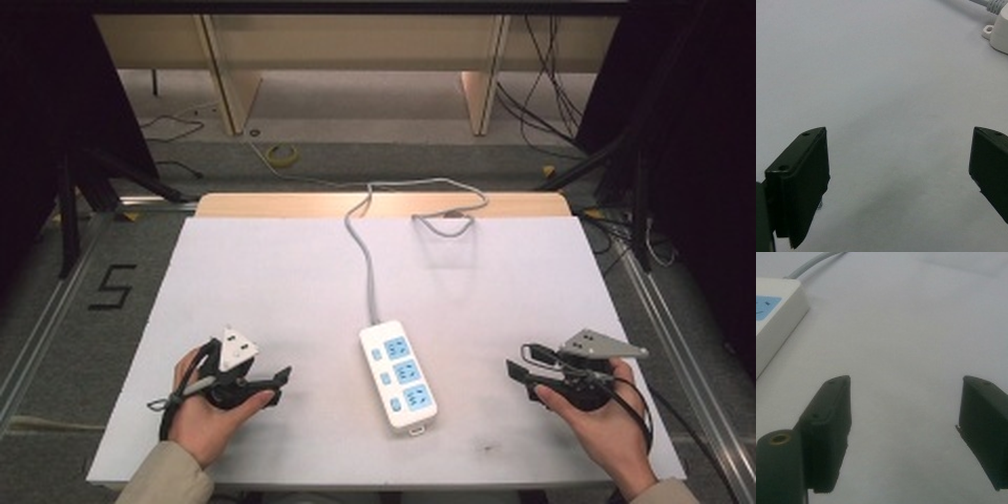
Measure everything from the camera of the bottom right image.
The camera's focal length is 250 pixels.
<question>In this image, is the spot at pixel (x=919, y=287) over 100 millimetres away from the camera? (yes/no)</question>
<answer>yes</answer>
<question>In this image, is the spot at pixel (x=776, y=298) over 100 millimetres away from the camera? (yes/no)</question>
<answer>yes</answer>
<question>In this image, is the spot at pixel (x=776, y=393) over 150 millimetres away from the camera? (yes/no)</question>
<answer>yes</answer>
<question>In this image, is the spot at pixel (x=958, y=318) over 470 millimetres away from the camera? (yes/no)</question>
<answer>no</answer>
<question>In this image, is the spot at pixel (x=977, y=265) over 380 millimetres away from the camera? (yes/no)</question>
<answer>no</answer>
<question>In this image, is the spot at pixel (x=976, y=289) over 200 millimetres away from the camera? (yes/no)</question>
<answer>yes</answer>
